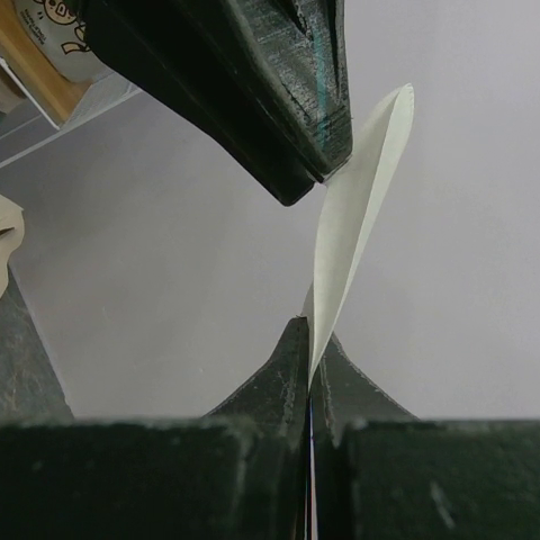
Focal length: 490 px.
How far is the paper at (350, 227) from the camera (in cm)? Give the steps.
Real span ≈ 1.4 cm
Edge pixels: (319, 216), (368, 234)
Apparent span = √((368 - 319)² + (234 - 216)²) = 52 px
Distance from the camera = focal length × real span / apparent span = 490 × 1.4 / 52 = 13.2 cm
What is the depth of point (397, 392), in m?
0.653
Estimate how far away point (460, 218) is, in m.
0.657
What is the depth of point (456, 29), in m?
0.672
